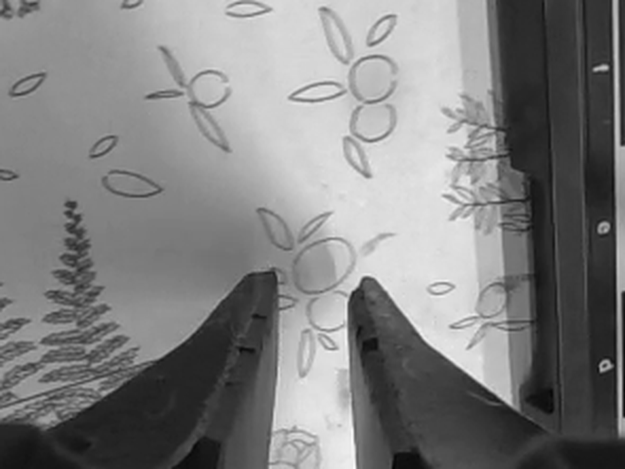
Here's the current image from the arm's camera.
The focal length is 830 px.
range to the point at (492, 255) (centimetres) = 17.6
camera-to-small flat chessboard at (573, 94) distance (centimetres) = 15.3
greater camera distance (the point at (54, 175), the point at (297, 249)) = point at (297, 249)
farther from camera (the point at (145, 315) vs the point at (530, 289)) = point at (530, 289)
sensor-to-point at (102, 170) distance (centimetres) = 13.7
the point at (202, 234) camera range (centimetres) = 14.7
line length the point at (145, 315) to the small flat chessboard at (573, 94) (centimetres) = 8.9
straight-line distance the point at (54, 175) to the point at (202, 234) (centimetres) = 2.8
